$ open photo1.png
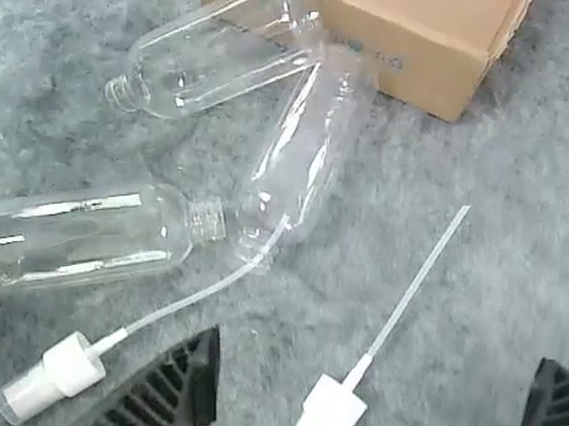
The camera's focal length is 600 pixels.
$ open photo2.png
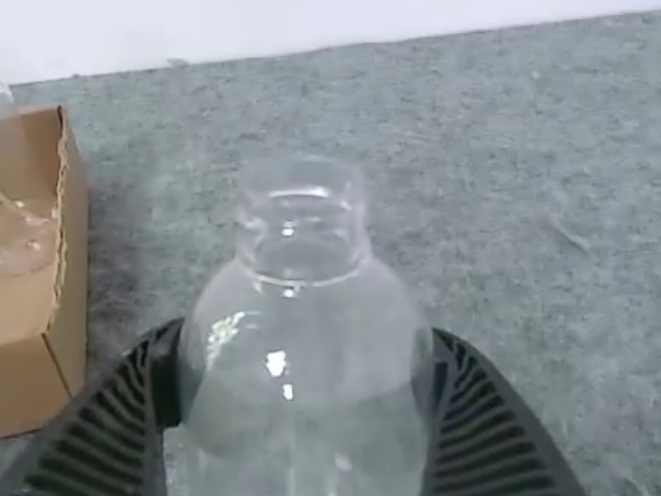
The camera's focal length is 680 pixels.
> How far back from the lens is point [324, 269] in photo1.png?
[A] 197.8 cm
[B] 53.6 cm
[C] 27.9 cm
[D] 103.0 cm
[C] 27.9 cm
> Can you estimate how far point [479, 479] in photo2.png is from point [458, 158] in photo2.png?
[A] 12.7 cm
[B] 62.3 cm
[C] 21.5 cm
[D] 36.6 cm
[D] 36.6 cm
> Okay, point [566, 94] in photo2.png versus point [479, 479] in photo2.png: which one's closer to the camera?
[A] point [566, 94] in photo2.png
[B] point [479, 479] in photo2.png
[B] point [479, 479] in photo2.png
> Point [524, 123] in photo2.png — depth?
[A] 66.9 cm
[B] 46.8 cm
[B] 46.8 cm
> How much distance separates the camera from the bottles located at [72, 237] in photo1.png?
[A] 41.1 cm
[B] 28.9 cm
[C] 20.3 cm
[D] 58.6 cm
[B] 28.9 cm
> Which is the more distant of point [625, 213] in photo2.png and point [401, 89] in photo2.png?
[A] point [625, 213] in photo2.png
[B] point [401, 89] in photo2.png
[B] point [401, 89] in photo2.png
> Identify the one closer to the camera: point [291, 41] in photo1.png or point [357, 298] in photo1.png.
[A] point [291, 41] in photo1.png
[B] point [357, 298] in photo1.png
[B] point [357, 298] in photo1.png
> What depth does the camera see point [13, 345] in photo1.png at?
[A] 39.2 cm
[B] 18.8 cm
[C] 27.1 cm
[C] 27.1 cm
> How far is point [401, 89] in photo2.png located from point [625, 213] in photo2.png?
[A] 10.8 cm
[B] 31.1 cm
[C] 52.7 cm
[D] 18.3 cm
[D] 18.3 cm
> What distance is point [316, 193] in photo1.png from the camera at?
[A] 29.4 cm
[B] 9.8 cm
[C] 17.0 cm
[A] 29.4 cm
